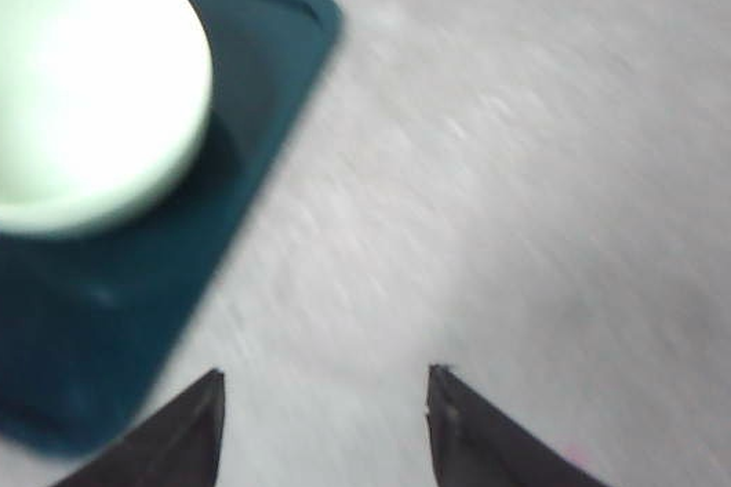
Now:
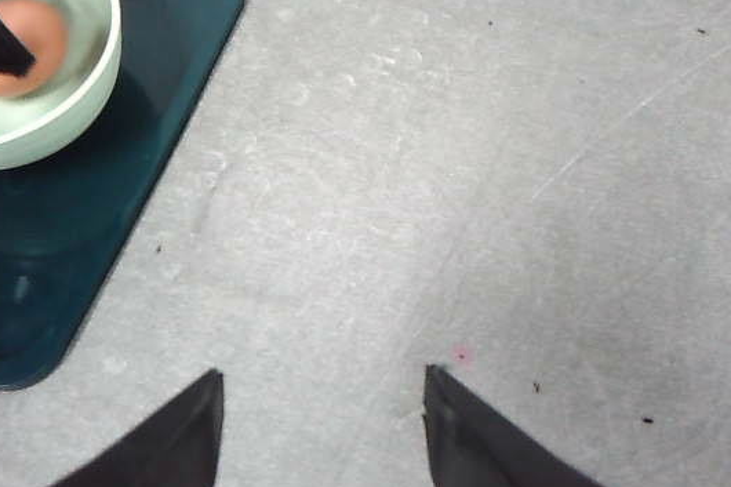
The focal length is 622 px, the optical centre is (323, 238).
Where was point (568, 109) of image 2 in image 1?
[719, 168]
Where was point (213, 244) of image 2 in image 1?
[294, 312]
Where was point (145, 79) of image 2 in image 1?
[231, 121]
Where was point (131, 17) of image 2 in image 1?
[222, 57]
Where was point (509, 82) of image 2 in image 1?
[646, 132]
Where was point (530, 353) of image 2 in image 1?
[665, 471]
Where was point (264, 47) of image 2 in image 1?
[360, 87]
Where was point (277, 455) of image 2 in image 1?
out of view
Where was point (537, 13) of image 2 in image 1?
[681, 50]
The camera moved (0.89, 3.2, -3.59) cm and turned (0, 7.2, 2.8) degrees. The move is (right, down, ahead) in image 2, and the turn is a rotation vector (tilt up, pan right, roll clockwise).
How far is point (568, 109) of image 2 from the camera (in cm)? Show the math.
Same point in image 1: (719, 168)
Lens distortion: small
With the camera's turn undone = (719, 168) rotated by (0, -7.2, -2.8) degrees = (613, 157)
Disparity in y = 157 - 109 = 48 px
Pixels from centre = 157 - 238 = -81 px
Depth = (focal length * move down - pixels from centre * move ahead) / disparity = (622 * 3.2 - (-81) * (-3.59)) / 48 = (1990.4 - 290.79) / 48 = 1699.61 / 48 = 35.4 cm
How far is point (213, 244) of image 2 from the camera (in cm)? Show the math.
Same point in image 1: (294, 312)
Lens distortion: small
With the camera's turn undone = (294, 312) rotated by (0, -7.2, -2.8) degrees = (219, 316)
Disparity in y = 316 - 244 = 72 px
Pixels from centre = 316 - 238 = 78 px
Depth = (focal length * move down - pixels from centre * move ahead) / disparity = (622 * 3.2 - 78 * (-3.59)) / 72 = (1990.4 - (-280.02)) / 72 = 2270.42 / 72 = 31.5 cm
